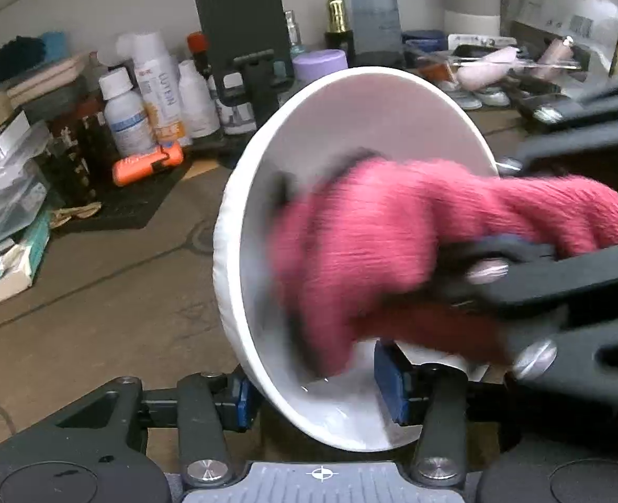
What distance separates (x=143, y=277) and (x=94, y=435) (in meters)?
0.19

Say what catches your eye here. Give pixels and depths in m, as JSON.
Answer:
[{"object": "red terry cloth", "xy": [368, 242], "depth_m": 0.078}, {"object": "brown tabletop", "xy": [54, 326], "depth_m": 0.217}]

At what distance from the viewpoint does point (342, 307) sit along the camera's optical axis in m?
0.08

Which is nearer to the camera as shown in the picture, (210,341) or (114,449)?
(114,449)

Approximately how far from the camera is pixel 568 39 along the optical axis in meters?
0.31

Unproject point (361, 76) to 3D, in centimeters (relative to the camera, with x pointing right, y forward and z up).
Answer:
(1.7, 11.8, 5.7)

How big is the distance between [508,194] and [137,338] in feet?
0.65

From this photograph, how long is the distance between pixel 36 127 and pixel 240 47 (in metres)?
0.21

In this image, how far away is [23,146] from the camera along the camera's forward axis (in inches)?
10.45

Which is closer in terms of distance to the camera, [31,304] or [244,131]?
[31,304]

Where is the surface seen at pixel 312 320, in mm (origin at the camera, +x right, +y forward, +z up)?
(1, 85, -15)

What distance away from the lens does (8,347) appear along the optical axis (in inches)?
8.14

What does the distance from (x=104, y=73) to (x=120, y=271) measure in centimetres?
22.7

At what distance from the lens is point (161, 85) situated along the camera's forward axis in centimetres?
33.2

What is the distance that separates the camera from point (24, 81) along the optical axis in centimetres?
27.8

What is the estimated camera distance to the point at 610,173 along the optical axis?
7.8cm

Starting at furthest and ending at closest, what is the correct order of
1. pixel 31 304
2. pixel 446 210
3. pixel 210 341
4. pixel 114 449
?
1. pixel 31 304
2. pixel 210 341
3. pixel 446 210
4. pixel 114 449

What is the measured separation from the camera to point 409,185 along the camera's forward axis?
8.2cm
